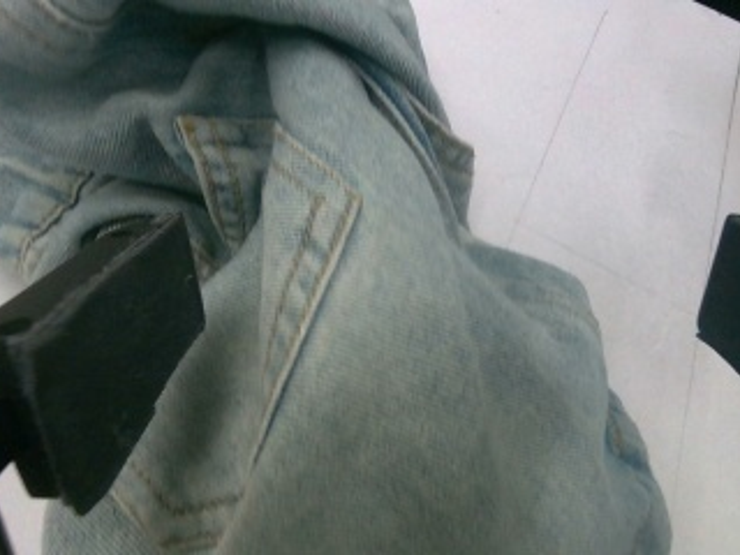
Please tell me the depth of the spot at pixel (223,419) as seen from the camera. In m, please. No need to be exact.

0.10

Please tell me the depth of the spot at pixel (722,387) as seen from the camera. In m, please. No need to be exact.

0.20

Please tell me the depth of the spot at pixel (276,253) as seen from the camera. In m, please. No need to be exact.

0.10

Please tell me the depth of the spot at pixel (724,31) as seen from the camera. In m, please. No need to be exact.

0.31

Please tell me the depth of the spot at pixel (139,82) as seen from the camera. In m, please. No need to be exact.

0.13

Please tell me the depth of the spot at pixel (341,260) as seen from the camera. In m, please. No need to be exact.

0.09

